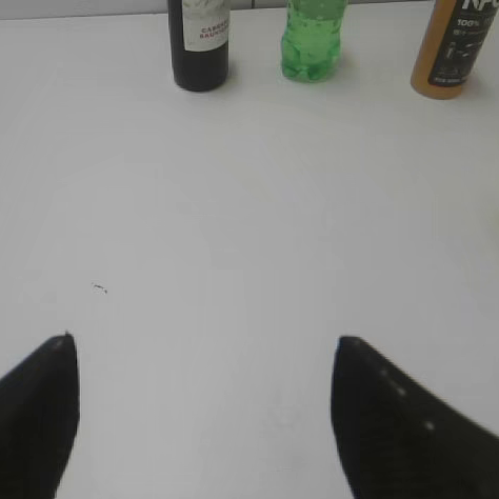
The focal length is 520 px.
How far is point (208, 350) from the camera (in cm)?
34.1
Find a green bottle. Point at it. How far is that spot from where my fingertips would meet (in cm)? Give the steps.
Where the fingertips would meet: pixel (203, 377), depth ≈ 12.0 cm
Green bottle: pixel (312, 42), depth ≈ 50.0 cm
Ahead = object depth - fingertip depth = 50.0 - 12.0 = 38.0 cm
Right of the fingertips ≈ 11.1 cm
Down from the fingertips ≈ -22.1 cm
Total distance = √(ahead² + right² + down²) = √(38.0² + 11.1² + (-22.1)²) = 45.3 cm
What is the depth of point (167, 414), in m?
0.315
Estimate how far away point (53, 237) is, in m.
0.409
